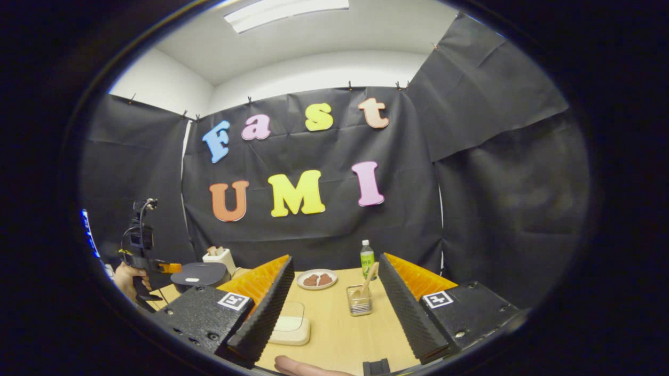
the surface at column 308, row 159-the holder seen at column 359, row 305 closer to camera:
the holder seen at column 359, row 305
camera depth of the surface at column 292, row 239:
103.4 centimetres
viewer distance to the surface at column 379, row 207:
103.7 centimetres
